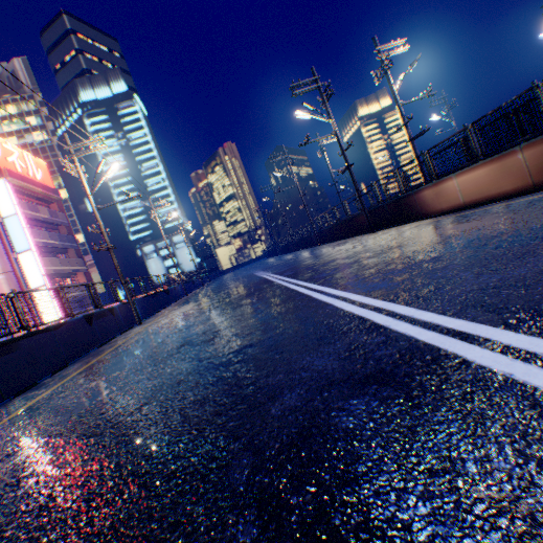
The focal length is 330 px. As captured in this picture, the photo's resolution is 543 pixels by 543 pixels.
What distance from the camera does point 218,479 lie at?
1826mm

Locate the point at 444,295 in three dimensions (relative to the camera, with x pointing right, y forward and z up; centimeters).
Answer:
(175, 338, -24)

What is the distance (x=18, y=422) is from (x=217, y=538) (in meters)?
5.32

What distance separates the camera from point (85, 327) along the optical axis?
1245 centimetres

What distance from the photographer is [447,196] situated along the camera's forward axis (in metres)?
12.5

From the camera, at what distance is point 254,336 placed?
4803 millimetres

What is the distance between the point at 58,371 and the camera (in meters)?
9.79

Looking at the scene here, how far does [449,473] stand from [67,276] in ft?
155

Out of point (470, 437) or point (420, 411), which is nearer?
point (470, 437)

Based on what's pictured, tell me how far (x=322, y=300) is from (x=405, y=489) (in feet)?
13.7

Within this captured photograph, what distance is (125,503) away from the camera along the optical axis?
1.94m

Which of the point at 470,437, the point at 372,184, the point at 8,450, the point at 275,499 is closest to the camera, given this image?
the point at 470,437

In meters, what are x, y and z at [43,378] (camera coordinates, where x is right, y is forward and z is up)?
(-6.06, 9.09, -2.83)

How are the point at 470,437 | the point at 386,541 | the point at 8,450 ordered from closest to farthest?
1. the point at 386,541
2. the point at 470,437
3. the point at 8,450

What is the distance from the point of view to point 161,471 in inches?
84.2

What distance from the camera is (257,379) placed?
10.1 feet

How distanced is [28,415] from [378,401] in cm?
575

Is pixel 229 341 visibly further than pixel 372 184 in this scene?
No

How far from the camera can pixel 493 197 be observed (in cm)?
1043

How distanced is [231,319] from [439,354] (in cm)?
533

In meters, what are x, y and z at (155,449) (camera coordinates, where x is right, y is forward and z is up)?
(-0.84, 2.48, -1.28)

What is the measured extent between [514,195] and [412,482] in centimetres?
1101

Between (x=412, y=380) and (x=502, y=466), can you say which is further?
(x=412, y=380)
